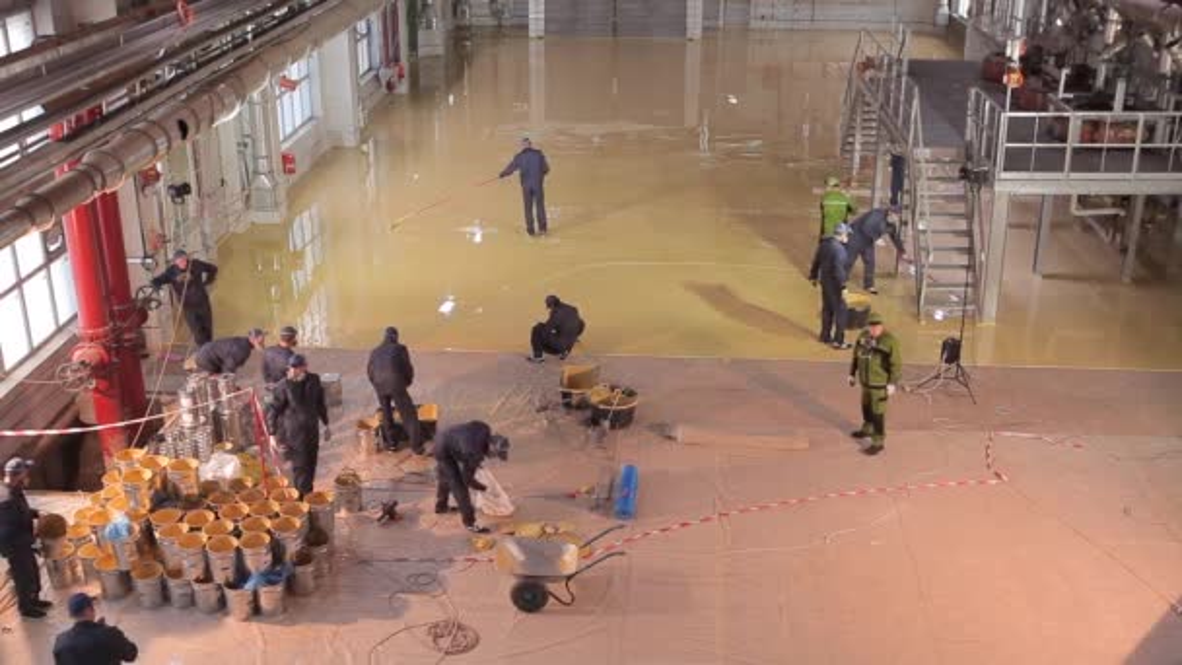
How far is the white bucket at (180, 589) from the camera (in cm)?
1047.7
